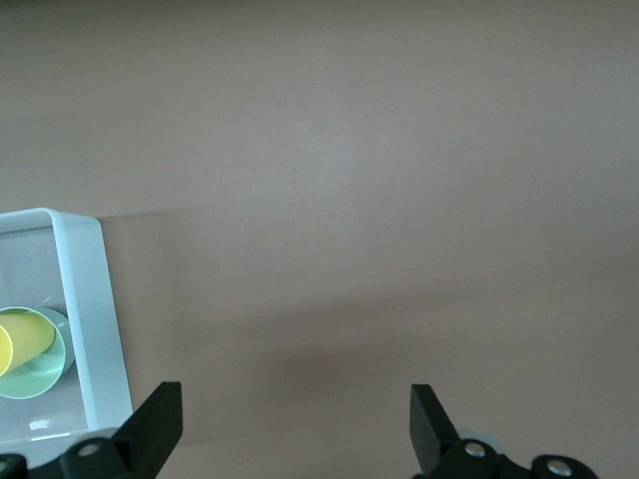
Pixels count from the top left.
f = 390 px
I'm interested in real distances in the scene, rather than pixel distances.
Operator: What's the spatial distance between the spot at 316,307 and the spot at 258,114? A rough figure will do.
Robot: Measured point to point, the spot at 316,307 and the spot at 258,114 are 28 cm apart.
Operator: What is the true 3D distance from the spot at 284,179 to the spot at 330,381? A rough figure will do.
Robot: The distance separating the spot at 284,179 and the spot at 330,381 is roughly 29 cm.
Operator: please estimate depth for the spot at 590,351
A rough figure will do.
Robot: The spot at 590,351 sits 54 cm from the camera.
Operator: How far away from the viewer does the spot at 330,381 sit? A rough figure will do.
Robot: Relative to the camera, the spot at 330,381 sits at a depth of 54 cm.
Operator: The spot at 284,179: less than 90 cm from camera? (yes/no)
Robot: Yes
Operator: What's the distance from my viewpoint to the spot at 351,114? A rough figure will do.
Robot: Along the camera's viewing axis, the spot at 351,114 is 52 cm out.
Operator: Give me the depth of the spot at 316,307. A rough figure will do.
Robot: The distance from the camera to the spot at 316,307 comes out to 54 cm.
